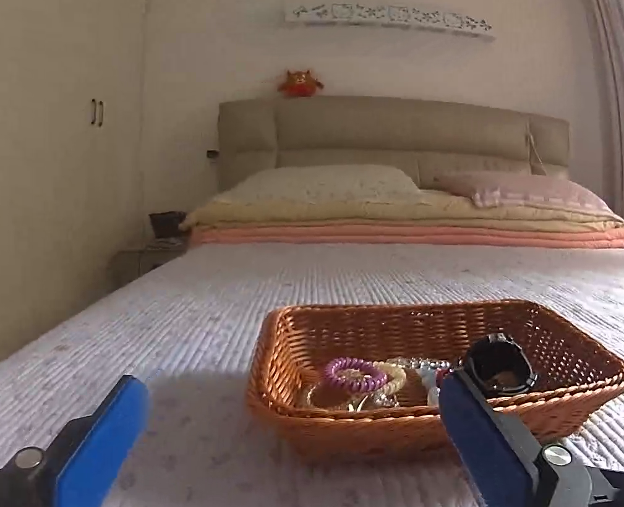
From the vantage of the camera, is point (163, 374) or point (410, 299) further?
point (410, 299)

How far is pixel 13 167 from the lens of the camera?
97.8 cm

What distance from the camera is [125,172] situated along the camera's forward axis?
5.834 feet

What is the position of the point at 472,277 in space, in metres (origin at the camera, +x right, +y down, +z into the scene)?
(0.335, 0.047, 0.747)

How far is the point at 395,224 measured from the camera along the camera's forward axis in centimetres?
121.7

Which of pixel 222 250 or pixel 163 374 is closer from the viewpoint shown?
pixel 163 374

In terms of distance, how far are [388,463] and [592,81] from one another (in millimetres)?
2601

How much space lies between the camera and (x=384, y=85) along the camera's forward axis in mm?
1827

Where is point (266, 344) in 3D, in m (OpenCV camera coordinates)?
(-0.034, 0.068, 0.280)

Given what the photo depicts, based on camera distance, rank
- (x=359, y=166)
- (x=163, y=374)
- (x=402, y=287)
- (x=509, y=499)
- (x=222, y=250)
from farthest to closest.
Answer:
(x=359, y=166) > (x=222, y=250) > (x=402, y=287) > (x=163, y=374) > (x=509, y=499)

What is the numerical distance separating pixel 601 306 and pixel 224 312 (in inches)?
25.20

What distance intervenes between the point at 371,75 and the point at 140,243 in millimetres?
1491

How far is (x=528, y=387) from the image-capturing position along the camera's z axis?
0.246 meters

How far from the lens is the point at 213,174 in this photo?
6.404ft

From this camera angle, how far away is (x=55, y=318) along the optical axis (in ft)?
4.003

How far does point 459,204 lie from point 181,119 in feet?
4.911

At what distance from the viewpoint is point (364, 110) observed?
5.655 ft

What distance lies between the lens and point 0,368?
1.045 feet

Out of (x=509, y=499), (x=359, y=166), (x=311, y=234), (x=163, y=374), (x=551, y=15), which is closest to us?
(x=509, y=499)

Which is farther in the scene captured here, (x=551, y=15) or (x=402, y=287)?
(x=551, y=15)

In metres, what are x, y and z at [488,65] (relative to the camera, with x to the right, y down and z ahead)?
(0.986, -1.053, 1.768)

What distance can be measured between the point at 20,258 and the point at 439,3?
233.8 centimetres

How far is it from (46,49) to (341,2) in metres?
1.486
